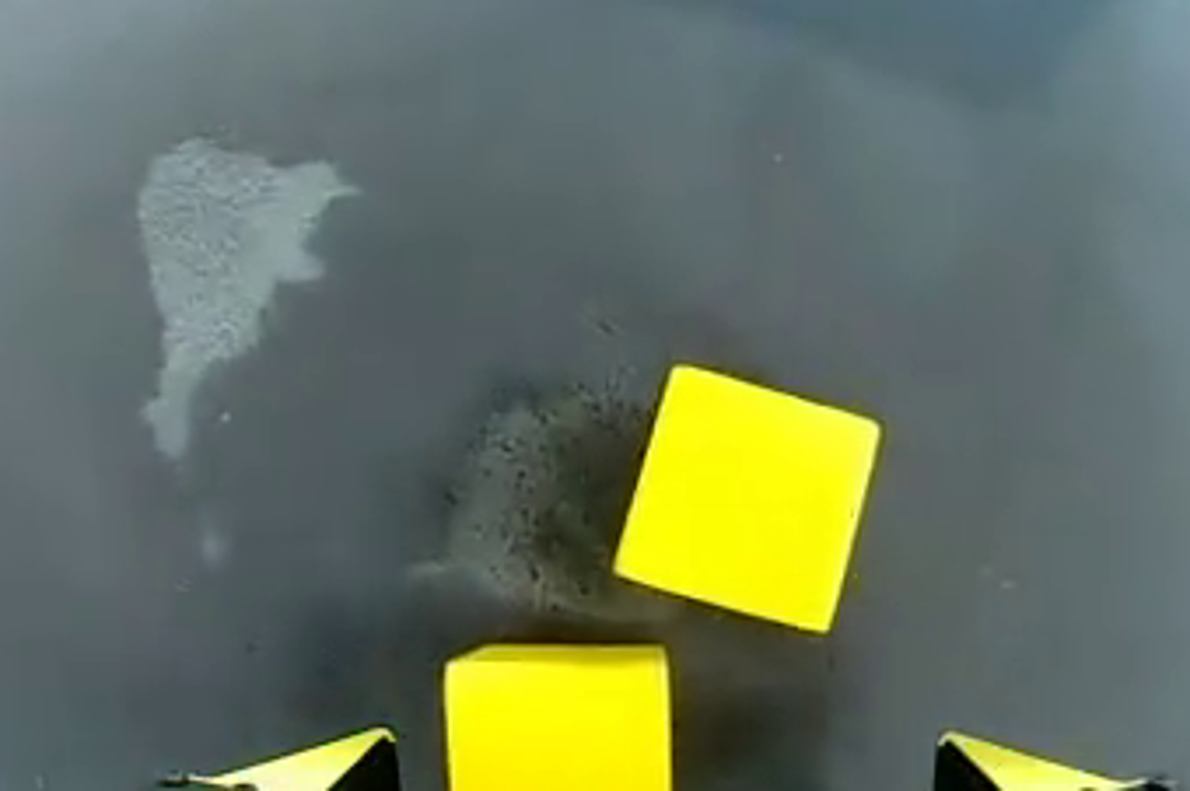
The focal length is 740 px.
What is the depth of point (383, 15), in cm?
14.3
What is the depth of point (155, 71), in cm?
14.0
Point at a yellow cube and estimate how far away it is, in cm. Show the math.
Position in the image: (757, 477)
Opposite edges: (645, 469), (856, 530)
Span in the image = sqrt((856 - 645)^2 + (530 - 469)^2) = 220 px
Actual span: about 3.0 cm
Distance = focal length * actual span / span in the image = 740 * 3.0 / 220 = 10.1 cm
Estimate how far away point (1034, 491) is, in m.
0.130
